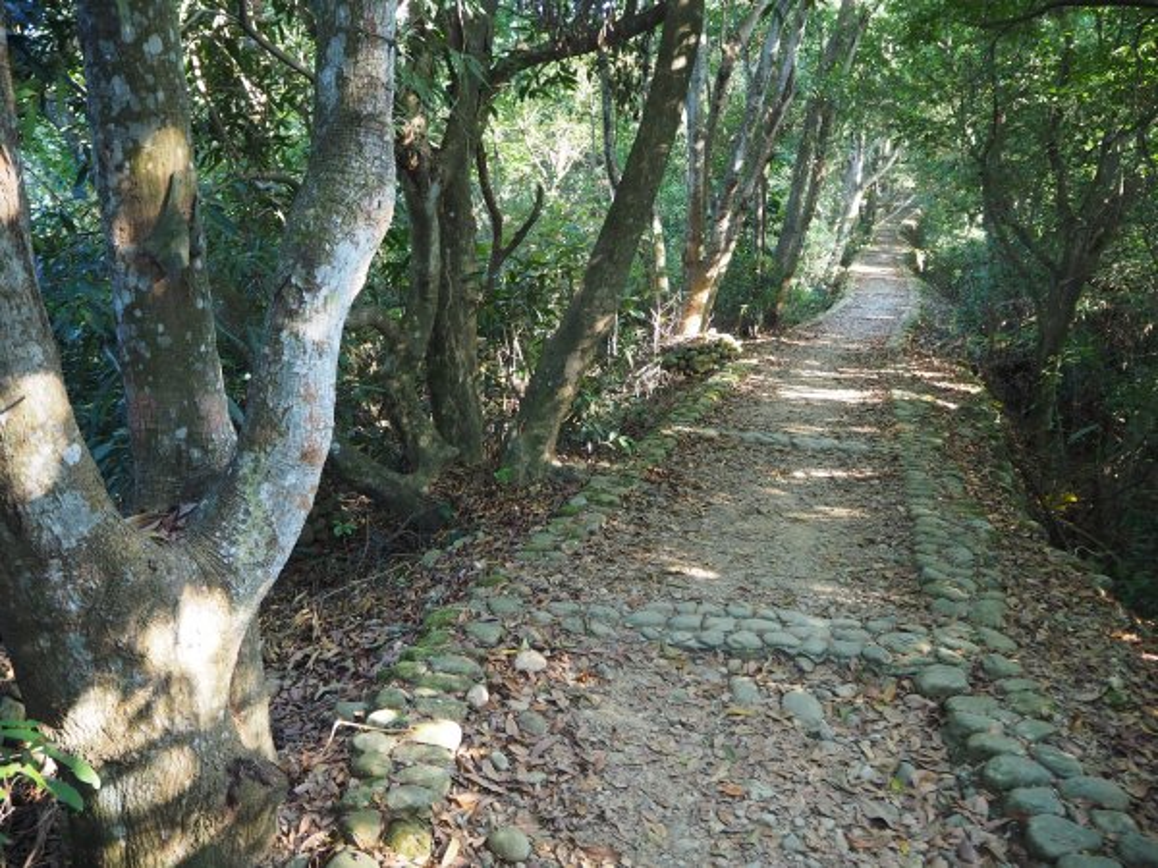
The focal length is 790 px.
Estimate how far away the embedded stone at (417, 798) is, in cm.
282.2
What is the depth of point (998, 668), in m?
3.99
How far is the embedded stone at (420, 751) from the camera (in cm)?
307.0
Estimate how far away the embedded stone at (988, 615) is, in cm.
451.6
